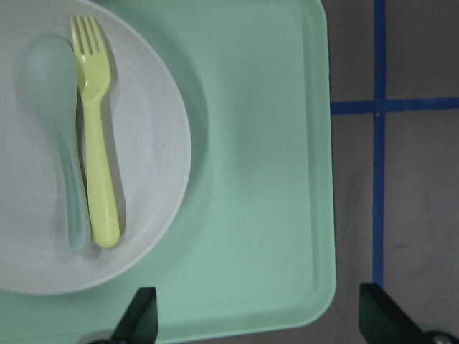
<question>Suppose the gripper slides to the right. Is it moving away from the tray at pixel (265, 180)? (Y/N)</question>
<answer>N</answer>
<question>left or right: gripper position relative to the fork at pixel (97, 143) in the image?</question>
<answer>right</answer>
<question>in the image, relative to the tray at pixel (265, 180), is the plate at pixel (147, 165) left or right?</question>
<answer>left</answer>
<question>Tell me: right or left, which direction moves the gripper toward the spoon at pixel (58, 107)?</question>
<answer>left</answer>
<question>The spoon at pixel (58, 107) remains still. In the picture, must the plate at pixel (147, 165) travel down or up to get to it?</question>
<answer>up</answer>
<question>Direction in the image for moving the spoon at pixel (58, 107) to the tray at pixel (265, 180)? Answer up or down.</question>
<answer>down</answer>
